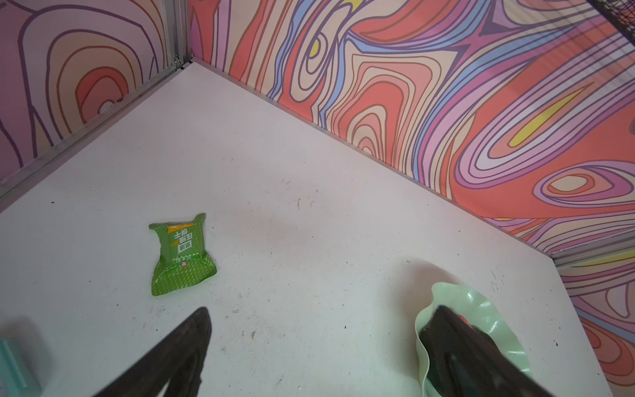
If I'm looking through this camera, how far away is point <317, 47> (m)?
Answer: 0.448
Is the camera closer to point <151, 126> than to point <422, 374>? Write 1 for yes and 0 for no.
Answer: 0
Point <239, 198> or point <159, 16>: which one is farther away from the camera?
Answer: point <159, 16>
